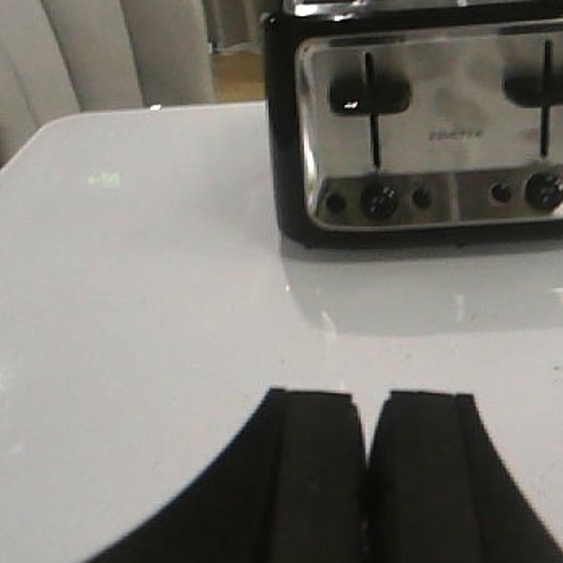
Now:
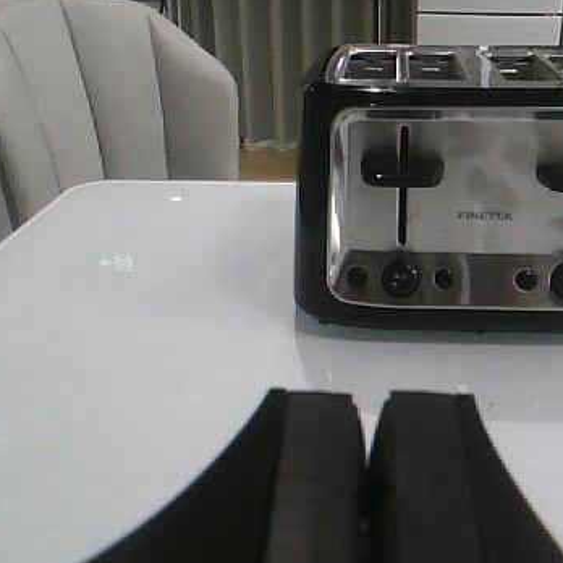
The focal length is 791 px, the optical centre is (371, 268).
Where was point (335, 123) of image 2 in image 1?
[298, 55]
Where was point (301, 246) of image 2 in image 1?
[279, 178]
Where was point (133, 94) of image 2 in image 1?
[96, 14]
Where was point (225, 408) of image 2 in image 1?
[221, 342]
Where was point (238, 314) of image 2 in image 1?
[225, 247]
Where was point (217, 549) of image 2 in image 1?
on the gripper
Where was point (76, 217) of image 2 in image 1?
[55, 157]
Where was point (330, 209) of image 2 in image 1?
[303, 140]
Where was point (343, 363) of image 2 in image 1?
[330, 288]
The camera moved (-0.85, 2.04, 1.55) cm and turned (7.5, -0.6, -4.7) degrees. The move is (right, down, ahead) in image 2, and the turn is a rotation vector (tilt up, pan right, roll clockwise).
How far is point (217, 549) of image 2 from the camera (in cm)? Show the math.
In image 1: it moves with the camera, so can't triangulate
Depth by eye ≈ 7.7 cm
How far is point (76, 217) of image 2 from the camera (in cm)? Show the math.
In image 1: (55, 157)
Lens distortion: small
Without the rotation = (55, 157) rotated by (-7.5, 0.6, 4.7) degrees = (74, 237)
Shift in y = 237 − 217 = 20 px
Pixels from centre = 237 − 268 = -31 px
Depth = (focal length × move down − pixels from centre × move ahead) / shift = (791 × 2.04 − (-31) × 1.55) / 20 = (1613.64 − (-48.05)) / 20 = 1661.69 / 20 = 83.1 cm
